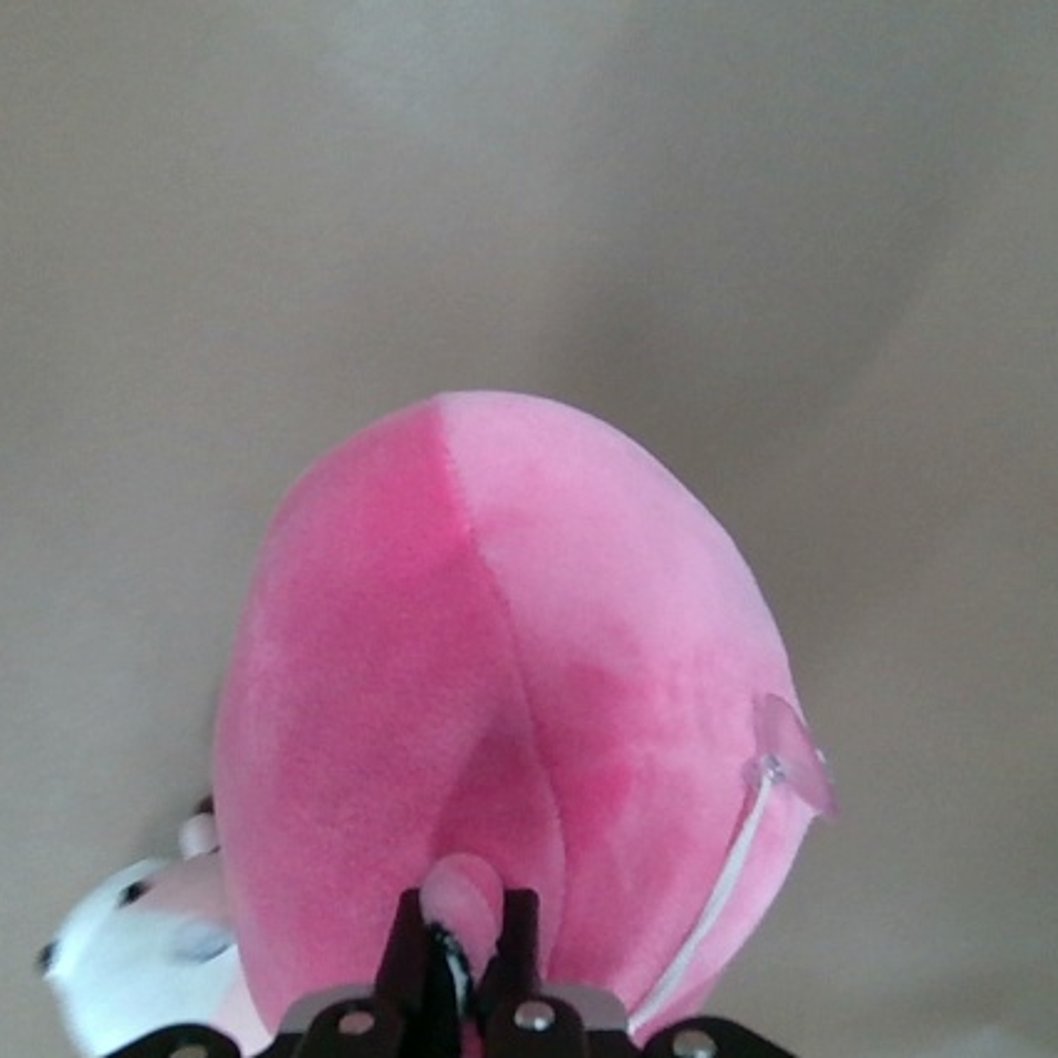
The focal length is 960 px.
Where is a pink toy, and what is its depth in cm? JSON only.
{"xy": [511, 672], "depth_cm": 15.7}
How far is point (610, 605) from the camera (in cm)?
17.0
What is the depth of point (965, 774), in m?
0.569
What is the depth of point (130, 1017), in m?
0.382
